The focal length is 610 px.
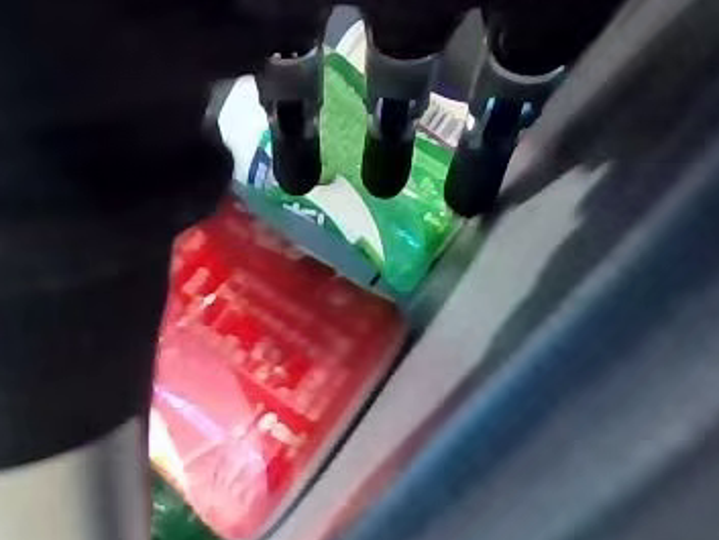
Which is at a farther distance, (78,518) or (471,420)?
(471,420)

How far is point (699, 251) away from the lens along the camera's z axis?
7.1cm

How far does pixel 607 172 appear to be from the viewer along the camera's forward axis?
0.102 m

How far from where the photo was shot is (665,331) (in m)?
0.069

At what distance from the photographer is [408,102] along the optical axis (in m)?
0.152

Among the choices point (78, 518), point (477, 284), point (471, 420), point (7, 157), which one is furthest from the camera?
point (477, 284)

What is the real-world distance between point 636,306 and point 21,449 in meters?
0.070

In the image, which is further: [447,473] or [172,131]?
[447,473]

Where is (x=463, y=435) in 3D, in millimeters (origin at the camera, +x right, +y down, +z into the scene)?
(15, 23, 88)

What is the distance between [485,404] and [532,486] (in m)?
0.017

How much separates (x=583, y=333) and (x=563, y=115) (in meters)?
0.088

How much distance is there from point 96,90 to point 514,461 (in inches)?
2.47

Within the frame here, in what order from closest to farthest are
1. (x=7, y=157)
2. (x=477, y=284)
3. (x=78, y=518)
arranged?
(x=7, y=157) < (x=78, y=518) < (x=477, y=284)

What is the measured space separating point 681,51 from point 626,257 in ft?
0.145

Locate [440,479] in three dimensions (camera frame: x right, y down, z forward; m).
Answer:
(0.011, 0.030, 0.087)

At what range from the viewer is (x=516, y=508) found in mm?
73

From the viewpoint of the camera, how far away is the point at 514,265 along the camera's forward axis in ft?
0.382

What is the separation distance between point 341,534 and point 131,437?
4.7 cm

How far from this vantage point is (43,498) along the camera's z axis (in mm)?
64

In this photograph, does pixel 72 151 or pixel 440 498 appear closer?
pixel 72 151

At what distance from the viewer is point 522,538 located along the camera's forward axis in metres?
0.070

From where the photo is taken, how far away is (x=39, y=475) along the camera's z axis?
0.063m

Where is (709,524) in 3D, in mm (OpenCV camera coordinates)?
(30, 22, 55)
